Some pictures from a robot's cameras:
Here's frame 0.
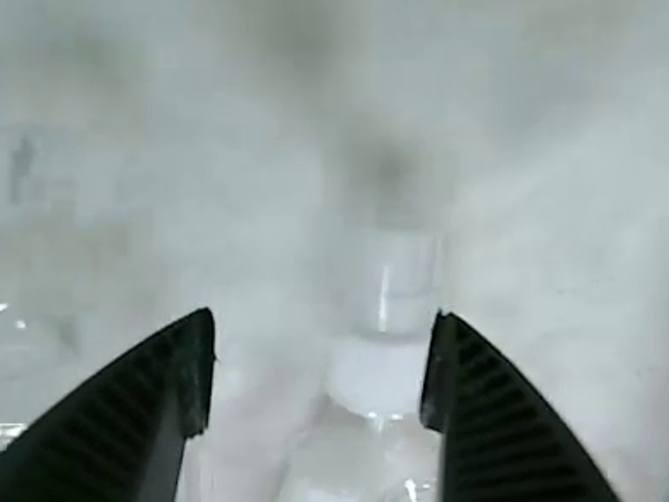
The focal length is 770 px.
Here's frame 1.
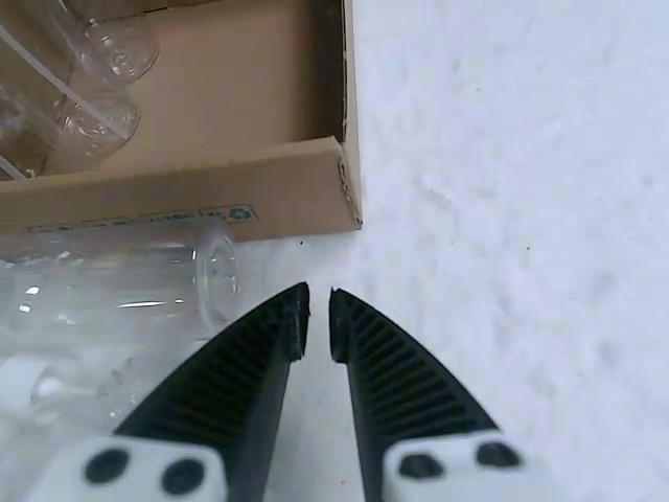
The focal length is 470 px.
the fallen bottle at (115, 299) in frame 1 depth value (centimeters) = 18.9
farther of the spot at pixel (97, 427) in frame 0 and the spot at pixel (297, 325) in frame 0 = spot at pixel (297, 325) in frame 0
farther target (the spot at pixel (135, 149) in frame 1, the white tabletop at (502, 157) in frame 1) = spot at pixel (135, 149) in frame 1
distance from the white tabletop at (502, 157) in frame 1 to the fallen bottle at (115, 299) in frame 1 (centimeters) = 16.6
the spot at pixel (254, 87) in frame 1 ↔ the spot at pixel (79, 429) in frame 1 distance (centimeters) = 16.3
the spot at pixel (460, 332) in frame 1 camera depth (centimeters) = 16.3
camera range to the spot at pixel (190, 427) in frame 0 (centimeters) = 12.6
